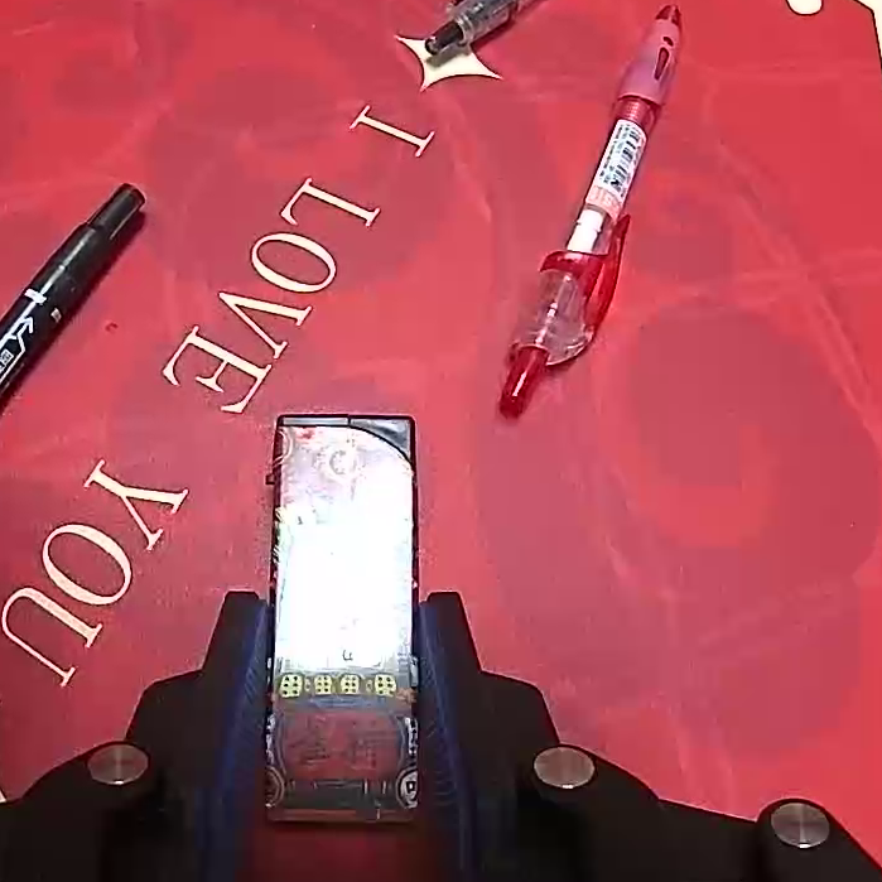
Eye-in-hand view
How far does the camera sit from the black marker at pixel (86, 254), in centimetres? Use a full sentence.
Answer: The black marker at pixel (86, 254) sits 14.8 centimetres from the camera.
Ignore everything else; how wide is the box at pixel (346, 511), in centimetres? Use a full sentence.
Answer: The span of the box at pixel (346, 511) from edge to edge is 2.1 centimetres.
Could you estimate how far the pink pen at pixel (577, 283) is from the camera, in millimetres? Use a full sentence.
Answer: In this image, the depth of the pink pen at pixel (577, 283) is roughly 146 millimetres.
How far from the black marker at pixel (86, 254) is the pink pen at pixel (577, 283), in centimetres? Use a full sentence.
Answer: Measured in 3D, the distance from the pink pen at pixel (577, 283) to the black marker at pixel (86, 254) is 9.8 centimetres.
